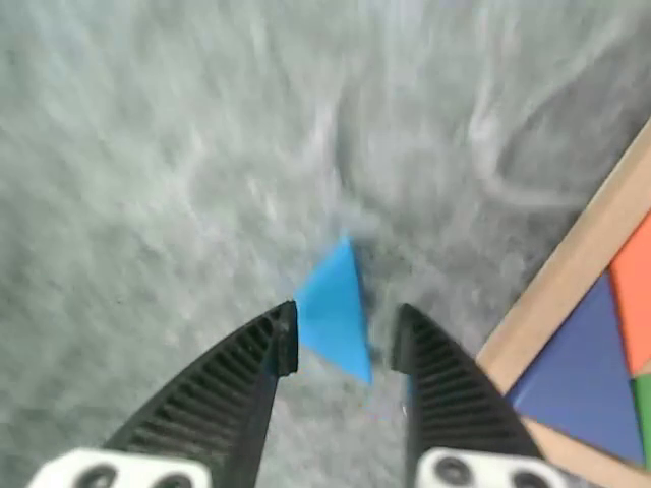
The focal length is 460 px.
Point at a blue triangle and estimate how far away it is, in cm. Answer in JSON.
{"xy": [575, 388], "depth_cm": 13.5}
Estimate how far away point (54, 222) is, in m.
0.14
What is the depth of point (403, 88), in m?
0.12
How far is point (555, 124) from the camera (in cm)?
12.3
